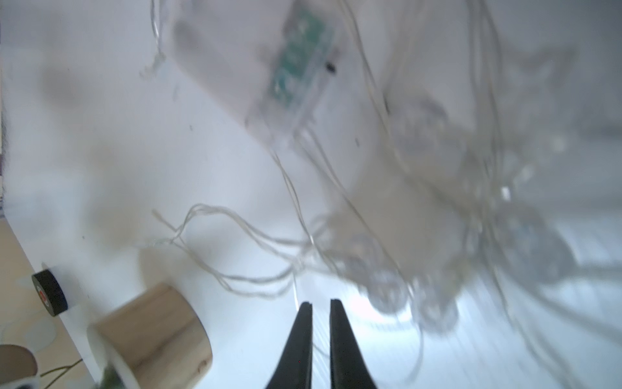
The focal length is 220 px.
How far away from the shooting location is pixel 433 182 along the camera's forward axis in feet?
0.276

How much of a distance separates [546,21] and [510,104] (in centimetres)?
2.1

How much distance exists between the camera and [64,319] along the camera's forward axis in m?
0.406

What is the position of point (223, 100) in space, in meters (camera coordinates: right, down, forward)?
(-0.051, -0.046, 0.119)

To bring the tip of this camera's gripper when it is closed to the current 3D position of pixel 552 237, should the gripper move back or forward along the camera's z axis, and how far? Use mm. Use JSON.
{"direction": "back", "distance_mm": 23}

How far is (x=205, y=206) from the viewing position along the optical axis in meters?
0.148

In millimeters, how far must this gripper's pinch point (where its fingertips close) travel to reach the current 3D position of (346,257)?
28

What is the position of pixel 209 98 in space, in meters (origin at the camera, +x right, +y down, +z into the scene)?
(-0.061, -0.049, 0.123)

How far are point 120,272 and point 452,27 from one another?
0.339m

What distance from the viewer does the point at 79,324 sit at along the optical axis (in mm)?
367

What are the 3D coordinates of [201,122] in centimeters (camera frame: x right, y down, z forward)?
(-6.8, -3.8, 13.0)

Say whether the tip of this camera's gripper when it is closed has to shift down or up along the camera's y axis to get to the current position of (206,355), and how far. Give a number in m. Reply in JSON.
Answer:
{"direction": "down", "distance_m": 0.078}

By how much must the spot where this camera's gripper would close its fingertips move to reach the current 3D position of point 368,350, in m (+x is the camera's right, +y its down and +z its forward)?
(0.028, 0.030, 0.022)

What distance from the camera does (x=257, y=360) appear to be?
6.50 inches

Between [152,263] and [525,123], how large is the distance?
0.268 metres

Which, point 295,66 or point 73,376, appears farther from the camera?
point 73,376

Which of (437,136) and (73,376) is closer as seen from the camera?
(437,136)

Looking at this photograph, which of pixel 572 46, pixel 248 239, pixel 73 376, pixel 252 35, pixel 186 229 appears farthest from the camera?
pixel 73 376

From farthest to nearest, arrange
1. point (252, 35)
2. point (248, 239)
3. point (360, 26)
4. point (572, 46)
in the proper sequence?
point (248, 239) > point (252, 35) > point (360, 26) > point (572, 46)

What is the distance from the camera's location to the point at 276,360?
0.155 meters

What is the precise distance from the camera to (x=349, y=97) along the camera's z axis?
9.0 centimetres

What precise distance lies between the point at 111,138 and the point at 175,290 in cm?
13.3

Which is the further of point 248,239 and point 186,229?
point 186,229

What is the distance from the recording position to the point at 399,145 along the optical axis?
8.6 centimetres

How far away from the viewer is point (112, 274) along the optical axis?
25.1cm

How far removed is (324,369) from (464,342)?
0.084m

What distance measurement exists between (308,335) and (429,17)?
0.353 feet
